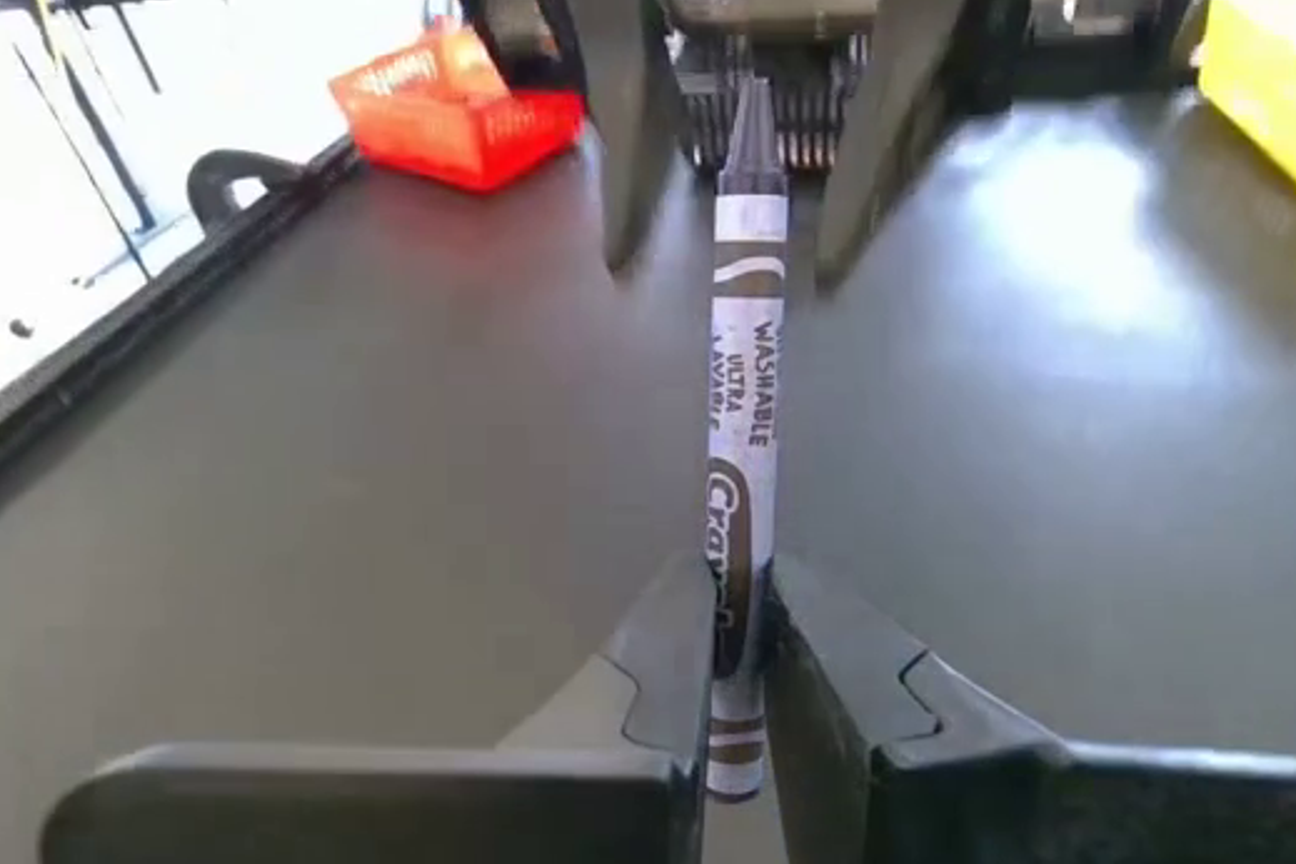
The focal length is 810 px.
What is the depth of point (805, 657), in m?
0.075
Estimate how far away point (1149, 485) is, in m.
0.255
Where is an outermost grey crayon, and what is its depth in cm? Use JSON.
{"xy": [750, 206], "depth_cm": 9.1}
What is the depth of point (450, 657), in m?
0.238
